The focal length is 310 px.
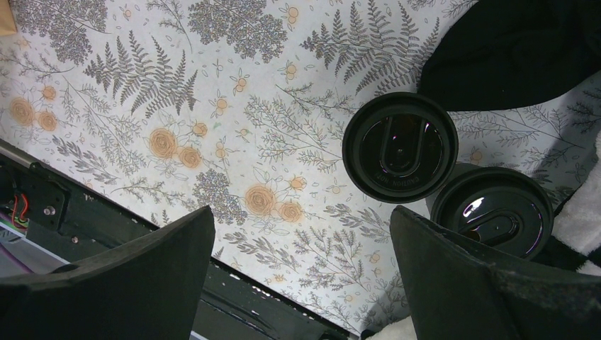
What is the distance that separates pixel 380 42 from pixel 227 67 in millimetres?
175

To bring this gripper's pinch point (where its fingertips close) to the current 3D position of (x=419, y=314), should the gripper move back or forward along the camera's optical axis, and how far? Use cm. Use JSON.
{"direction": "back", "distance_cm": 3.8}

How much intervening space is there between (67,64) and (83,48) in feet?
0.110

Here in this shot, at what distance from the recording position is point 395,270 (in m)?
0.383

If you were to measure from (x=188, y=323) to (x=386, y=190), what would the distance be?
17.2 centimetres

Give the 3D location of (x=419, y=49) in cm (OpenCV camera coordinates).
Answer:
(12.3, -13.2, 32.2)

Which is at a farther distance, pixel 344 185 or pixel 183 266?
pixel 344 185

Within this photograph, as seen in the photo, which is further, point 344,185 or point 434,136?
point 344,185

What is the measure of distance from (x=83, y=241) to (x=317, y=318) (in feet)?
1.182

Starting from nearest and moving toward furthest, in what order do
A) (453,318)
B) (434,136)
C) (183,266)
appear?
(453,318) → (183,266) → (434,136)

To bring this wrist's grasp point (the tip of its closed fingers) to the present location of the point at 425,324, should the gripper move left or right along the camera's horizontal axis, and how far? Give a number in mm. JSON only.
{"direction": "right", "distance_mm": 43}

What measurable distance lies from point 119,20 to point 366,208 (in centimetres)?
37.7

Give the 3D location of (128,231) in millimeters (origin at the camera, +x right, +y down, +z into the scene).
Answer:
(-250, 84, 436)

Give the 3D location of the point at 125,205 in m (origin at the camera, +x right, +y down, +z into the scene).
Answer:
(-0.250, 0.044, 0.428)

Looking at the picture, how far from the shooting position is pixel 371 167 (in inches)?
9.42

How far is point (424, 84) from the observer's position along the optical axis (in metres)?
0.313

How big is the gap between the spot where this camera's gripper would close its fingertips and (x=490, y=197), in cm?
16.1

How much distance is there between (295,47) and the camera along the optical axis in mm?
342

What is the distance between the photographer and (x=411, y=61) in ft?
1.070

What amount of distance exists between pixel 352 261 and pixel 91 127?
1.283 ft

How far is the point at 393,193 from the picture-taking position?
0.240 m

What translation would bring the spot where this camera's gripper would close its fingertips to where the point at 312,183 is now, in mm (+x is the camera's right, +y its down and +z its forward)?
(12, -7, 226)

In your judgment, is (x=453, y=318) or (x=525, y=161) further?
(x=525, y=161)

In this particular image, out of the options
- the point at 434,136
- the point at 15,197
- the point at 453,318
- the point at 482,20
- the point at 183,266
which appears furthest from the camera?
the point at 15,197

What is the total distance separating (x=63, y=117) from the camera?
41.4 centimetres

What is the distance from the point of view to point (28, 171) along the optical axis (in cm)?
43.5

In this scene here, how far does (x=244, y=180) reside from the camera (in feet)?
1.279
